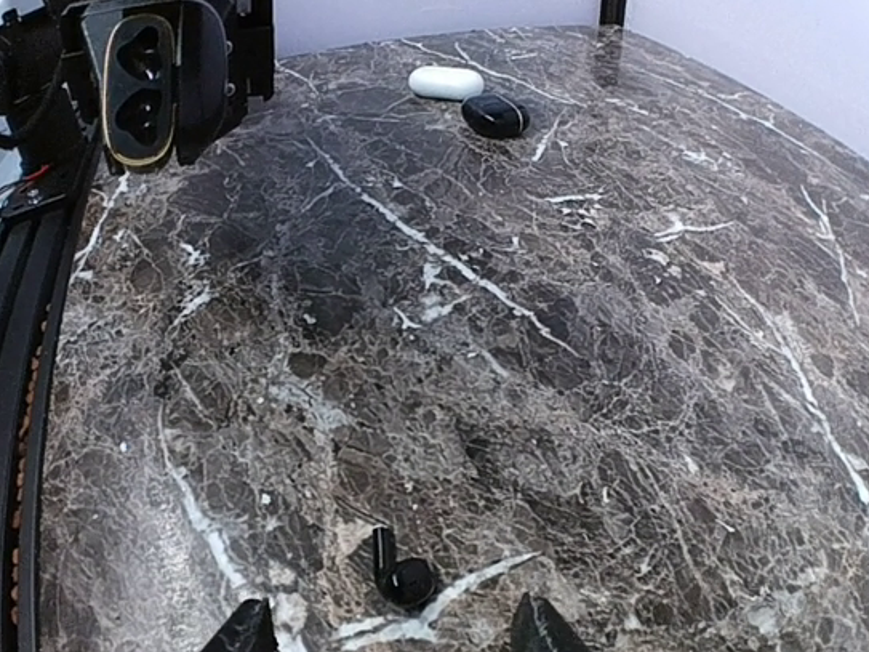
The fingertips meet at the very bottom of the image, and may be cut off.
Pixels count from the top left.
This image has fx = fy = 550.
sideways move to the black earbud at (408, 582) (centimeters) = 0.5 right
